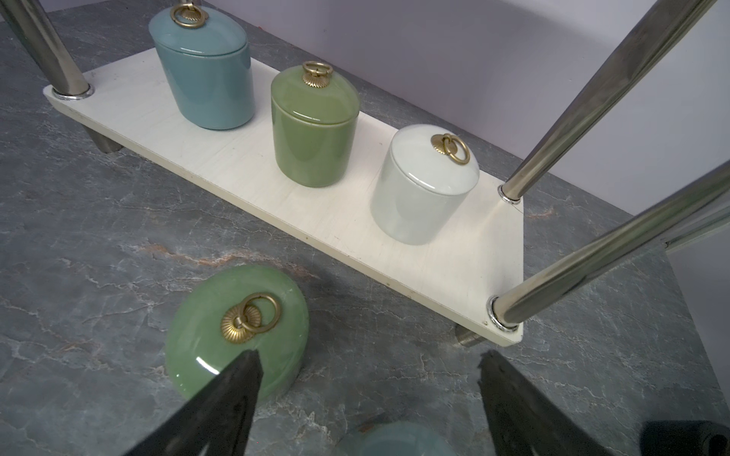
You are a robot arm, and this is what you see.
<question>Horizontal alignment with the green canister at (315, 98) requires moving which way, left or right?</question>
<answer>Left.</answer>
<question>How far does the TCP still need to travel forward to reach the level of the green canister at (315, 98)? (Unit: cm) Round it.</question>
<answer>16 cm.</answer>
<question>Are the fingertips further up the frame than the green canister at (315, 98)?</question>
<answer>No.</answer>
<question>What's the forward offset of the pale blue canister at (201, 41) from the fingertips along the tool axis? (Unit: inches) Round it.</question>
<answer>7 in.</answer>
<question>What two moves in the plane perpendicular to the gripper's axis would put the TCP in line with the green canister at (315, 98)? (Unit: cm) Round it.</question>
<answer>Left: 4 cm and up: 8 cm.</answer>
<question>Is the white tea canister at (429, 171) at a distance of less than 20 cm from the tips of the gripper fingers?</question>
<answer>Yes.</answer>
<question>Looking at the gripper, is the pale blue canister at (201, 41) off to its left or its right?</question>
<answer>Left.</answer>
